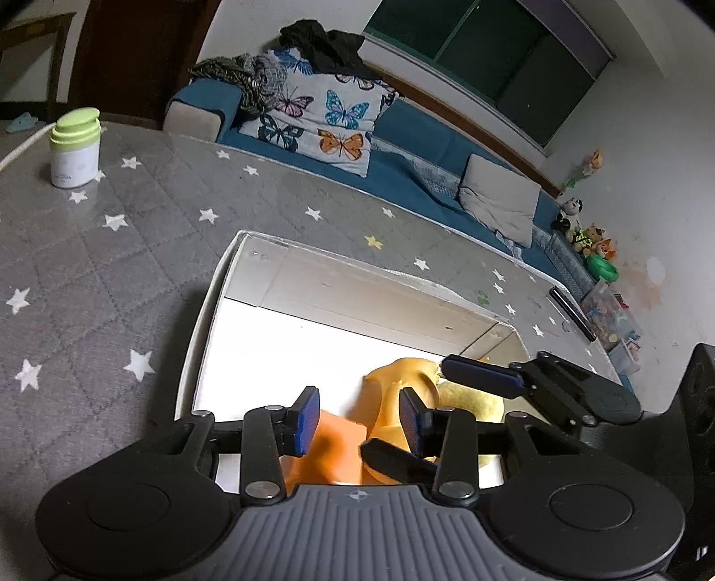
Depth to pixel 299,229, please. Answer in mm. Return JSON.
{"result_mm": 364}
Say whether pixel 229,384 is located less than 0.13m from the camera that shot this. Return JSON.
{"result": false}
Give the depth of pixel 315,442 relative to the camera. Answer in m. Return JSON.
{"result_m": 0.189}
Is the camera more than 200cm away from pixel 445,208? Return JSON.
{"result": false}
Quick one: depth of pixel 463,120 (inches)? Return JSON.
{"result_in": 76.8}
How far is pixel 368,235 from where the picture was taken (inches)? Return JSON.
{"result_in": 16.9}
